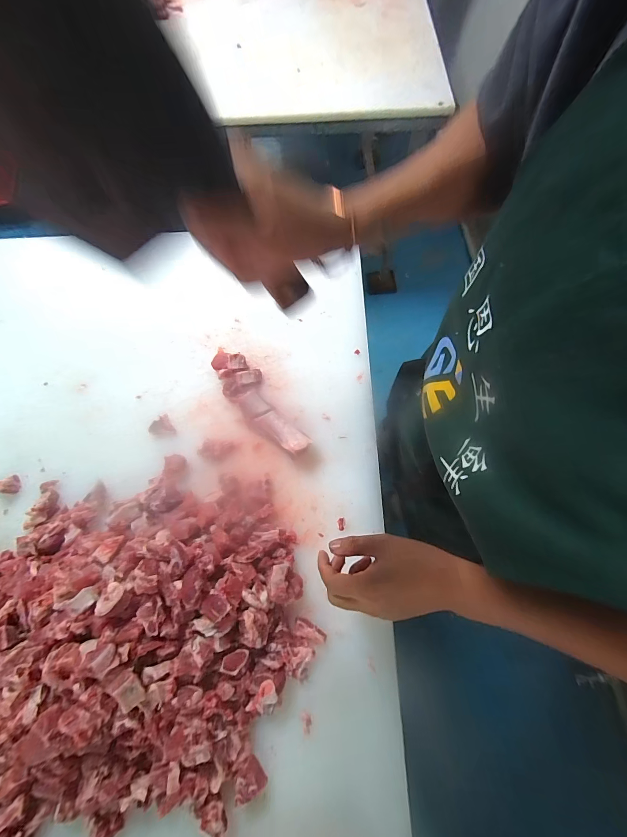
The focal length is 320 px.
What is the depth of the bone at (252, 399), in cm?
54.4
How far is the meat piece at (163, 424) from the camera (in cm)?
53.4
